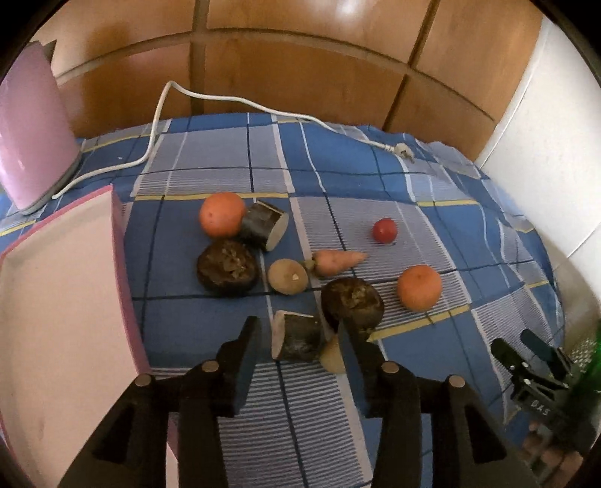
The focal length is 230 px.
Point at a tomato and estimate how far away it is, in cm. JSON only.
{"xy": [384, 230], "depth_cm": 20.8}
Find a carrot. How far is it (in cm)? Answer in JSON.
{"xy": [338, 261], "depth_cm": 17.7}
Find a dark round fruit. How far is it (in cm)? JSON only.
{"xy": [353, 304], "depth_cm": 14.7}
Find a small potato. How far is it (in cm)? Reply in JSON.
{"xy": [332, 357], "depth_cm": 12.9}
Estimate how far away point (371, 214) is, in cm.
24.2
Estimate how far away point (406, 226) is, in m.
0.25
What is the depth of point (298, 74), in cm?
29.3
